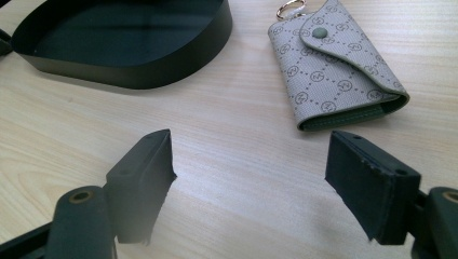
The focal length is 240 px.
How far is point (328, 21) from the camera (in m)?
0.174
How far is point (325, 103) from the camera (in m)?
0.144
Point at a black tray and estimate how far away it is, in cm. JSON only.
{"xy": [134, 44], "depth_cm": 26.5}
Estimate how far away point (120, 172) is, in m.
0.067
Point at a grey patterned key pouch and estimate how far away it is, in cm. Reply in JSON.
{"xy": [346, 89], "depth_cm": 14.5}
